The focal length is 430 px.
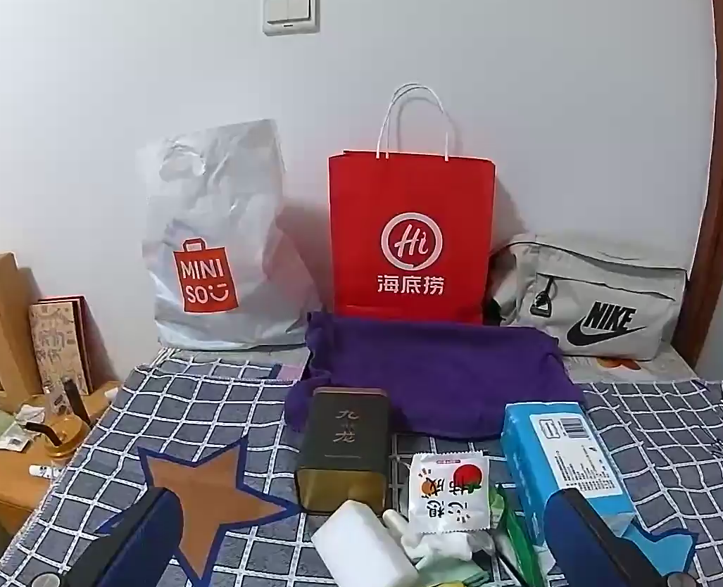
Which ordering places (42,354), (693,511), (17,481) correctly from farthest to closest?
(42,354) → (17,481) → (693,511)

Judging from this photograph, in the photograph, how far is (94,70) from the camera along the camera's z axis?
2.024ft

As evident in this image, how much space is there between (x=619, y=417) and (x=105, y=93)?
971mm

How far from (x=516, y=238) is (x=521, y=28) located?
363mm

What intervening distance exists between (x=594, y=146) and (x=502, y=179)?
0.606ft

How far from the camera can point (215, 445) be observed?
0.436 m

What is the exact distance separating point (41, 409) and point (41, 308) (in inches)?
8.83

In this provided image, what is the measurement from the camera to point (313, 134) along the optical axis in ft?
2.190

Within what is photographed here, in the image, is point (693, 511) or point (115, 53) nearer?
point (693, 511)

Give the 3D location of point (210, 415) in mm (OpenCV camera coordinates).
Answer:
(-184, 143, 485)

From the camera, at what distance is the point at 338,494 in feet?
1.131

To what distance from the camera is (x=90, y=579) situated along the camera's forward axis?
0.185ft

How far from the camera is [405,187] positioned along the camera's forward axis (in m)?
0.576

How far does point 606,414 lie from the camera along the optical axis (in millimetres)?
475

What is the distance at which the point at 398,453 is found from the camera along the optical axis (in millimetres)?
433

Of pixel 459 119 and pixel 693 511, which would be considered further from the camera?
pixel 459 119

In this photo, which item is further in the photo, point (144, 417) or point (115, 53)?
point (115, 53)

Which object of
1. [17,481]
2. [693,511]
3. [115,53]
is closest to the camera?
[693,511]

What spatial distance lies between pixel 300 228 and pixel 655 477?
0.636 metres

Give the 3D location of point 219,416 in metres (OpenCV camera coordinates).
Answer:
(-0.171, 0.143, 0.483)

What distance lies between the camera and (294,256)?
61.0cm

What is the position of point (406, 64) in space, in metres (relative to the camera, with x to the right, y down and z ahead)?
(0.069, -0.368, 0.619)

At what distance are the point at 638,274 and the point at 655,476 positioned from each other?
0.351 metres
